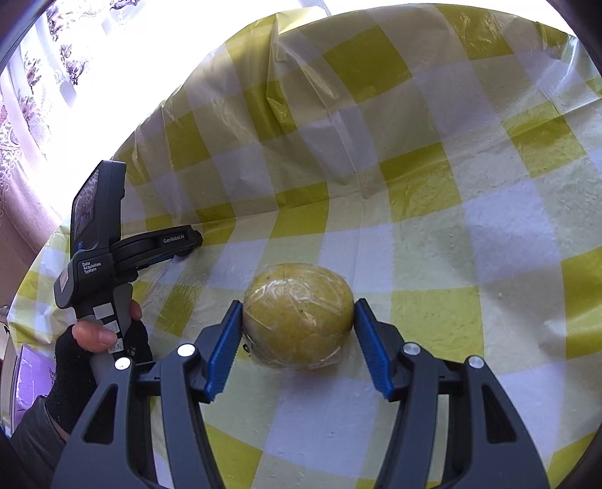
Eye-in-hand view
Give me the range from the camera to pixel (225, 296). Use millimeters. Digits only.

193

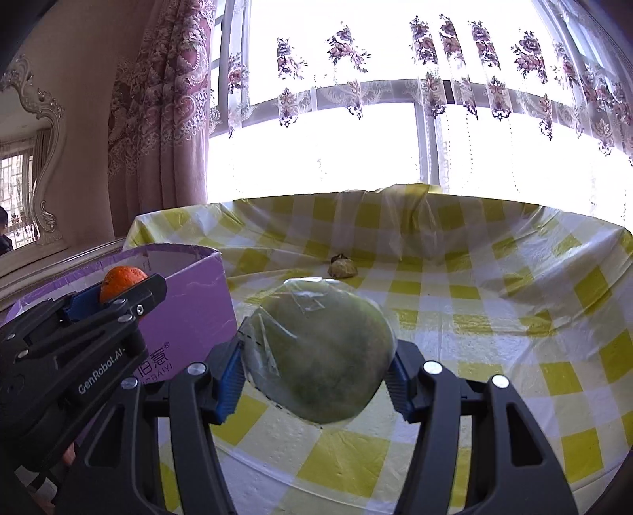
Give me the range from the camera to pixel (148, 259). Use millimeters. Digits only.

393

